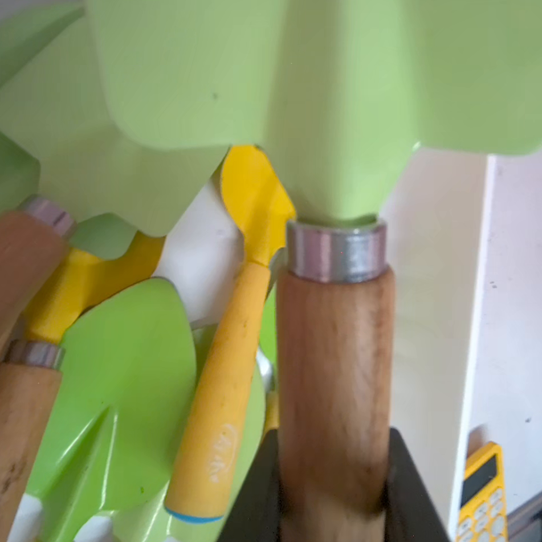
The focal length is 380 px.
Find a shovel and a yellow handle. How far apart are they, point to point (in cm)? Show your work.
Shovel: at (349, 32), depth ≈ 5.0 cm
Yellow handle: at (200, 486), depth ≈ 14.7 cm
Difference in the image plane ≈ 12.6 cm
Depth difference = 14.7 − 5.0 = 9.7 cm
Total distance = √(difference in the image plane² + depth difference²) = √(12.6² + 9.7²) = 15.9 cm
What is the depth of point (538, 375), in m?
0.357
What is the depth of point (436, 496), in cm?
20.1
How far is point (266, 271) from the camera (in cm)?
18.7
